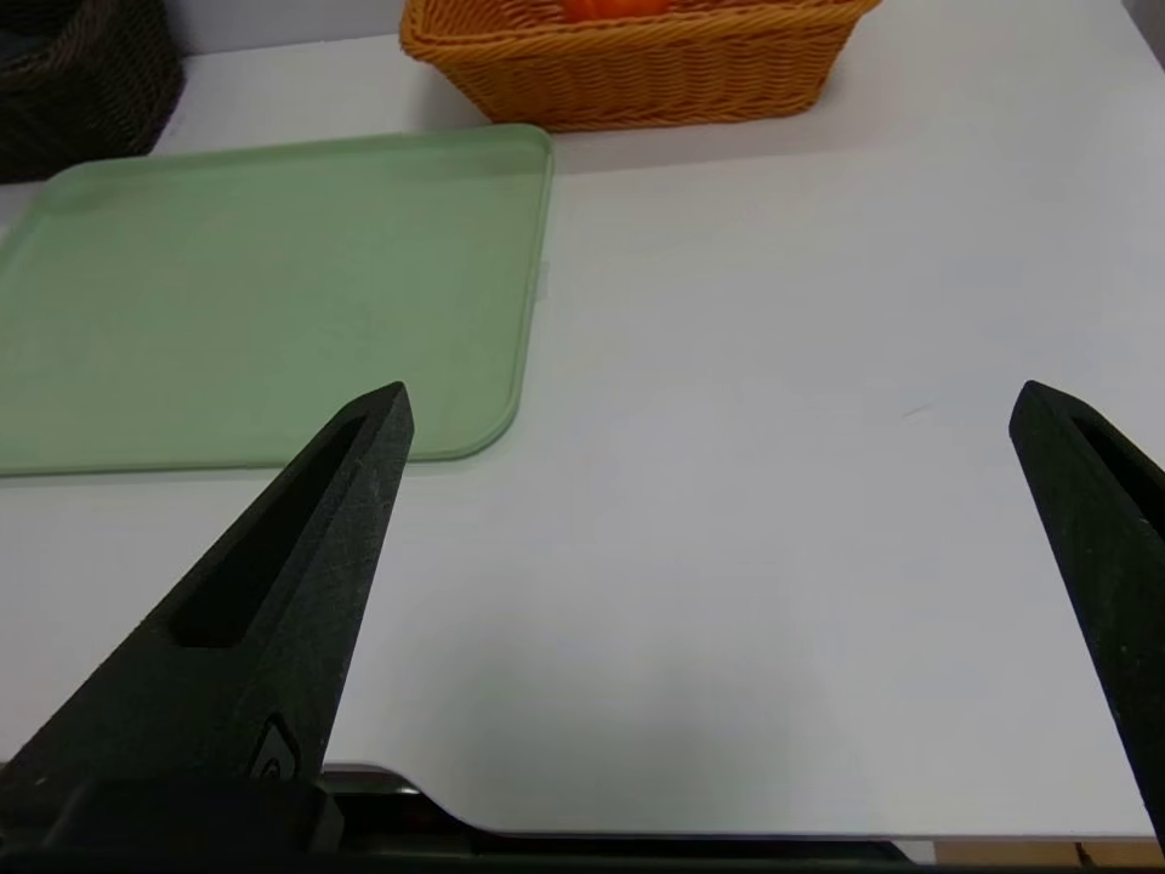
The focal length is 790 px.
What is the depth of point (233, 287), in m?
0.49
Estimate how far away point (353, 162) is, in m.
0.55
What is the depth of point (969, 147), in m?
0.49
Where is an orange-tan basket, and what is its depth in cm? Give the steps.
Position in the image: (728, 58)
Edge pixels: (435, 65), (831, 65)
Size in the image = 831 − 435 = 396 px
Physical size ≈ 24.1 cm
Depth = focal length × physical size ÷ size in the image = 790 × 24.1 ÷ 396 = 48.1 cm
